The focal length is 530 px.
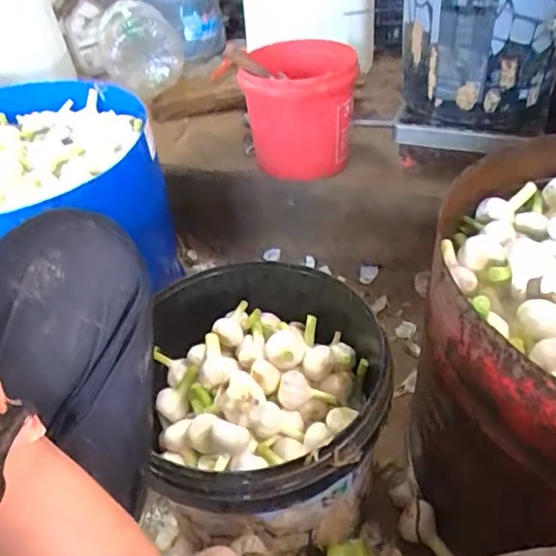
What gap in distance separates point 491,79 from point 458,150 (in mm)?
149

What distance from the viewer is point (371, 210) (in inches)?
47.11

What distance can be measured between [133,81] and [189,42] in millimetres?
378

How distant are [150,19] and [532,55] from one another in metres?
1.192

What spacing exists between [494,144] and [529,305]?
0.497 meters

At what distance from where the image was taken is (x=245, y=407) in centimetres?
65.5

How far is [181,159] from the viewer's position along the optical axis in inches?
56.52

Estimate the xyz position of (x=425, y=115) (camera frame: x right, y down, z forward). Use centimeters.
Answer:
(31.7, -34.9, 113.9)

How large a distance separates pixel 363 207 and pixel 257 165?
11.32 inches

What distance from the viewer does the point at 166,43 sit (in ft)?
5.530

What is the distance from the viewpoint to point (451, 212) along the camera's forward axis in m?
0.845

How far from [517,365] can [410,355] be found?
2.043 feet

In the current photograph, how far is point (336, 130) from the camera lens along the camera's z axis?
43.67 inches

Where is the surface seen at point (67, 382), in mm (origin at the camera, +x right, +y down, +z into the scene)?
(-135, 67, 339)

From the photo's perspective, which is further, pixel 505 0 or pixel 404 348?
pixel 404 348

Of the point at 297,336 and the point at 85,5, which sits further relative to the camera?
the point at 85,5

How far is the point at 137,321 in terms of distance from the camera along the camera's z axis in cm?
37.3

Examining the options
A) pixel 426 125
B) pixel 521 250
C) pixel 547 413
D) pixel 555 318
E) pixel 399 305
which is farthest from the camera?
pixel 399 305

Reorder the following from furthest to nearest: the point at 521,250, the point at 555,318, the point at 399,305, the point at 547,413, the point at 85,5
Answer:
the point at 85,5 → the point at 399,305 → the point at 521,250 → the point at 555,318 → the point at 547,413

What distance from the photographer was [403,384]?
1.038 metres

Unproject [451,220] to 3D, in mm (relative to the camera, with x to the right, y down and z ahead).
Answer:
(275, -92, 842)

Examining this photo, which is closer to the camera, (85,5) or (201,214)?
(201,214)

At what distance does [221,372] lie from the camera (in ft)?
2.434
